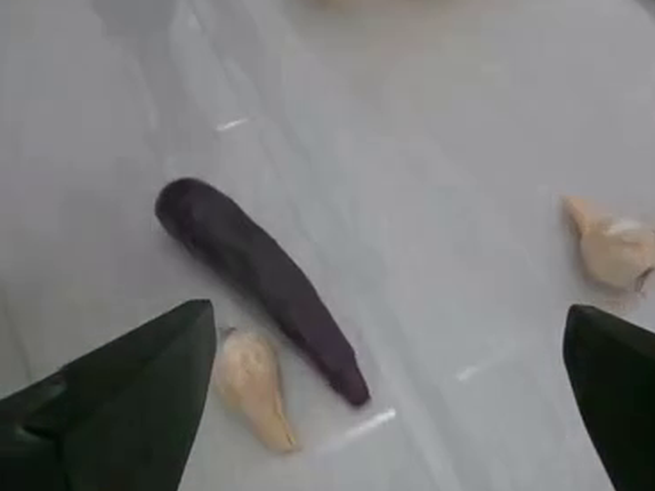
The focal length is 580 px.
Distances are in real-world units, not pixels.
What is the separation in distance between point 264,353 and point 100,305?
113mm

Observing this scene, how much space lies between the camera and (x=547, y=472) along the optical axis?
0.962 feet

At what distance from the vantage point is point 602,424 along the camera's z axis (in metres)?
0.094

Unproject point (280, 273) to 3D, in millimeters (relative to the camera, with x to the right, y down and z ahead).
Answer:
(-25, 15, 314)

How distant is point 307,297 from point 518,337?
12.2 centimetres

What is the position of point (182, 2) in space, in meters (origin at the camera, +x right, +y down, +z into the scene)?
(-0.117, -0.196, 0.459)

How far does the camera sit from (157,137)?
396mm

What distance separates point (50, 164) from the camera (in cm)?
38.7

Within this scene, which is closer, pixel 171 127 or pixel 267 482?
pixel 267 482

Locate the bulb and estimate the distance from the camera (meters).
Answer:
[253,386], 0.286 meters

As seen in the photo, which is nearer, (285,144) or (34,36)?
(285,144)

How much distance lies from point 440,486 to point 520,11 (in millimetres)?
358

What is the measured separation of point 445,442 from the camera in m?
0.302

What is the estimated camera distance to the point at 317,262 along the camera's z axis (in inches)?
13.78

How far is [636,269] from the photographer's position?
0.310 m

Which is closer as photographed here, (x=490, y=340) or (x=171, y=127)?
(x=490, y=340)

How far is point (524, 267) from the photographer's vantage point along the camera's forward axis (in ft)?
1.135

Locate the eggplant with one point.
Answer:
(258,283)

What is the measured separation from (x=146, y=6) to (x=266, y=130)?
6.49 inches
